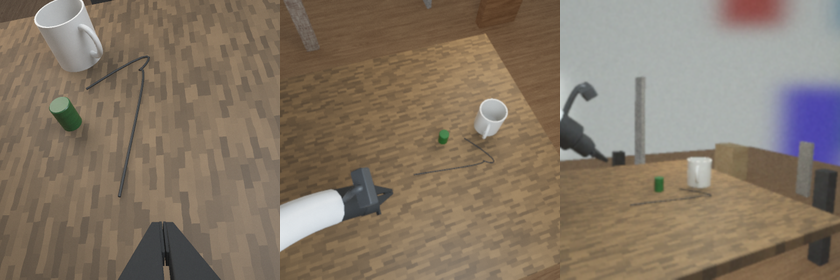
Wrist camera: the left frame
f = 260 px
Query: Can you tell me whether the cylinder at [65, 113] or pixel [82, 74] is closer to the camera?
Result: The cylinder at [65, 113]
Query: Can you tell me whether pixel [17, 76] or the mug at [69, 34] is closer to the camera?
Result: The mug at [69, 34]
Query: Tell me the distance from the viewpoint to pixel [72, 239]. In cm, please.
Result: 32.1 centimeters
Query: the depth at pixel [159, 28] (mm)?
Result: 514 millimeters
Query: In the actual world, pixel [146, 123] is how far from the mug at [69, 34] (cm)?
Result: 19.7 centimeters
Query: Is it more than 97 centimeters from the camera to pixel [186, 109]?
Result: No
